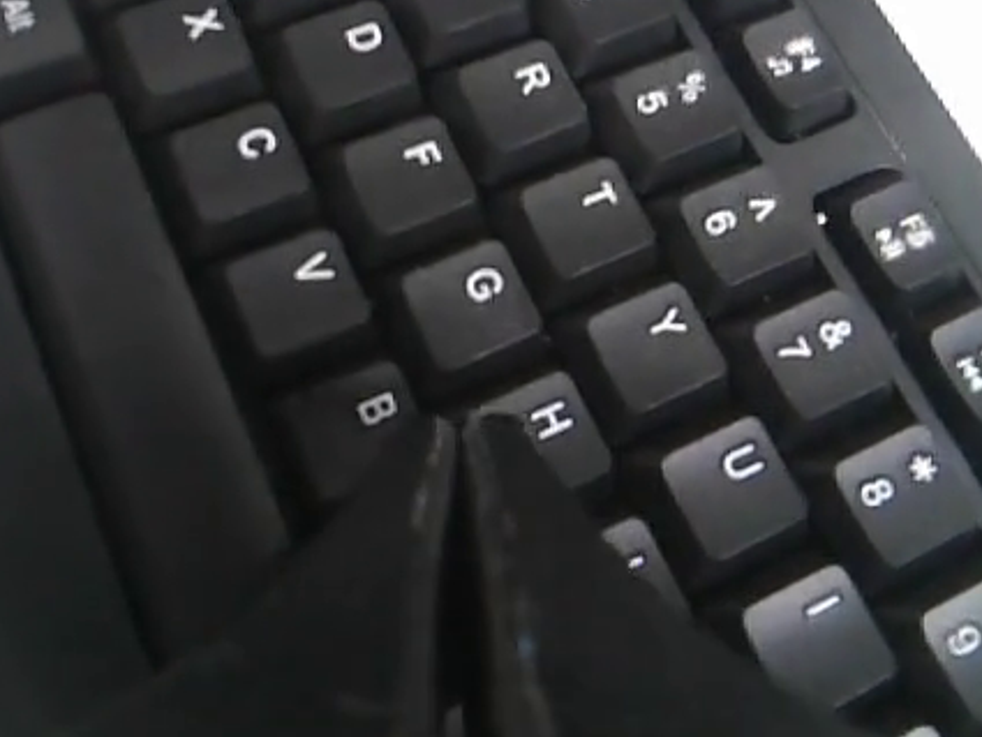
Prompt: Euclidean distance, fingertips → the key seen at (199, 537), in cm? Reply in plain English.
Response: Something like 2.9 centimetres.

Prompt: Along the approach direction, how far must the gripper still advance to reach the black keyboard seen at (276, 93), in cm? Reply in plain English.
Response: 4.6 centimetres ahead.

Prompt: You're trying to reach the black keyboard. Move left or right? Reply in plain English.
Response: My answer: left.

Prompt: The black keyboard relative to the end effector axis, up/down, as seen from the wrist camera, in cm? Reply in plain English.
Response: Should be 3.9 centimetres up.

